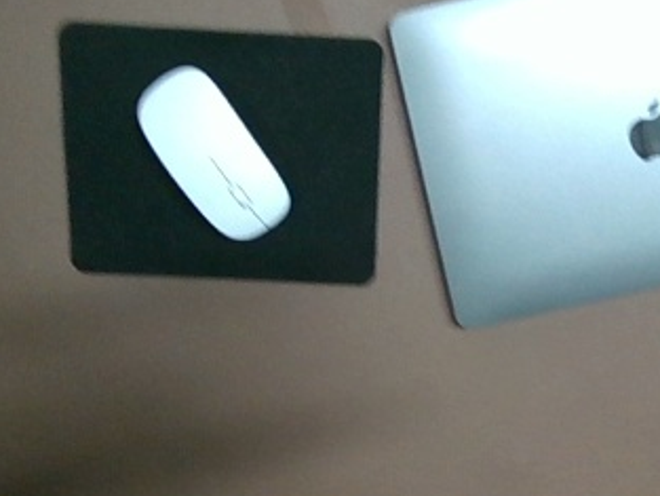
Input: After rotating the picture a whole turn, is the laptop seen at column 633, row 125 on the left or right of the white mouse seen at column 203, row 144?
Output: Right
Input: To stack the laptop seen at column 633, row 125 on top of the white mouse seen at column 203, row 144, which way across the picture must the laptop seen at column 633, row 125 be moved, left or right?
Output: Left
